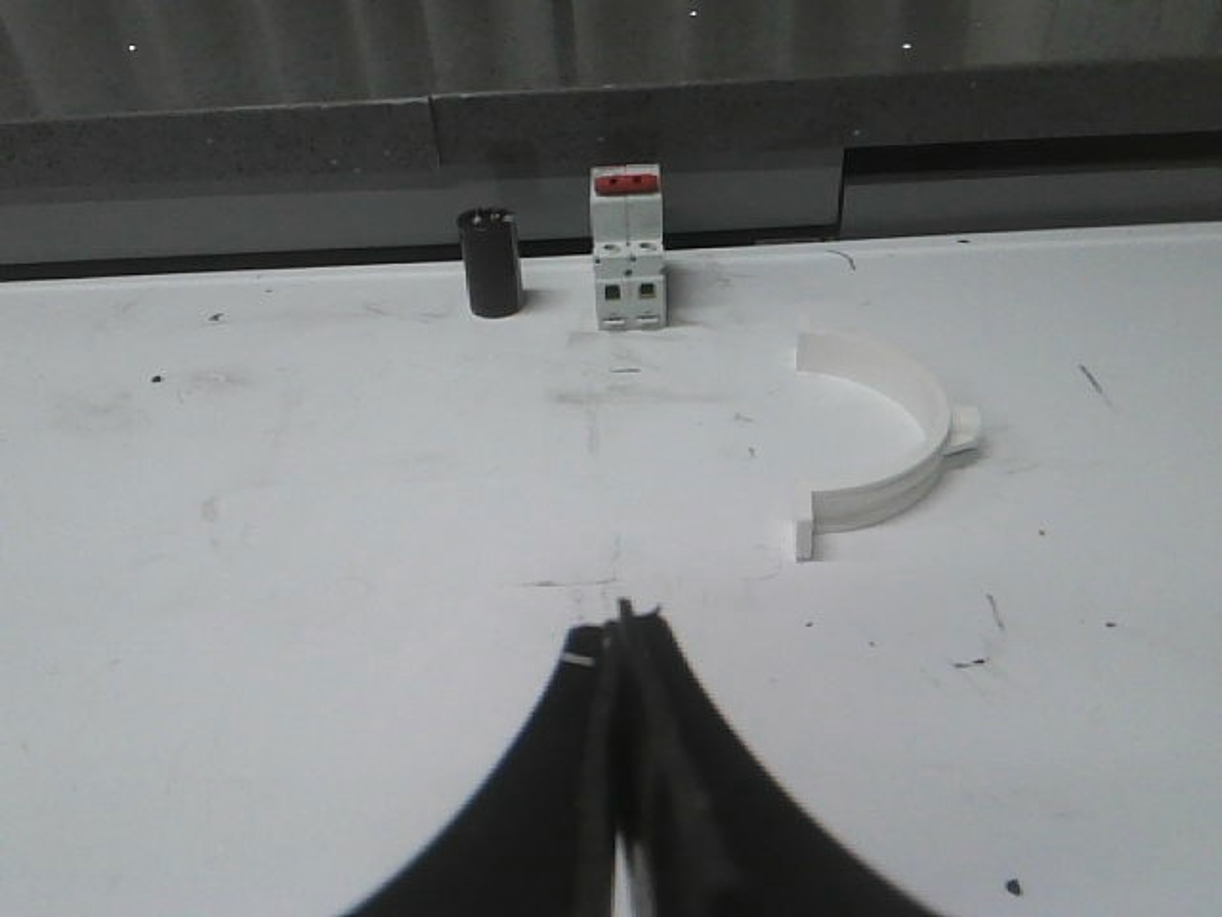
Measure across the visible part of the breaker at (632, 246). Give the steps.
Real span ≈ 3.5 cm
Opposite edges: (593, 248), (664, 245)
Span in pixels = √((664 - 593)² + (248 - 245)²) = 71 px
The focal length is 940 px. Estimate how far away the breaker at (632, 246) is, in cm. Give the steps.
Distance from the camera = focal length · real span / span in pixels = 940 · 3.5 / 71 = 46.3 cm
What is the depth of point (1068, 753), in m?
0.27
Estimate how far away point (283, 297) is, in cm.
54.0
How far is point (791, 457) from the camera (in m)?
0.40
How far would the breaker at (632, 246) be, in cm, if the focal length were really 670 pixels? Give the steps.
Distance from the camera = focal length · real span / span in pixels = 670 · 3.5 / 71 = 33.0 cm
